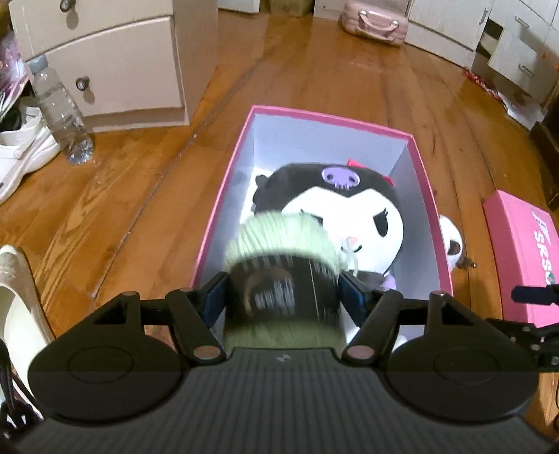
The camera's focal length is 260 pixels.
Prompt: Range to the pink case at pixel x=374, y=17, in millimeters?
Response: Its depth is about 765 millimeters.

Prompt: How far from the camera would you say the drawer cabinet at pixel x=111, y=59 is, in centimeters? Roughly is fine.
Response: Looks like 28 centimeters.

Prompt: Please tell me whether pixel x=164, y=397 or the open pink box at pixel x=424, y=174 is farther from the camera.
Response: I think the open pink box at pixel x=424, y=174.

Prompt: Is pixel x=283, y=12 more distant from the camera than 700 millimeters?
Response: Yes

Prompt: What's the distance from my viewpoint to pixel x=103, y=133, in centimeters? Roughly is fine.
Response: It's 41 centimeters away.

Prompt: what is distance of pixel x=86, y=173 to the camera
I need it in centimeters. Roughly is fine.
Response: Roughly 35 centimeters from the viewpoint.

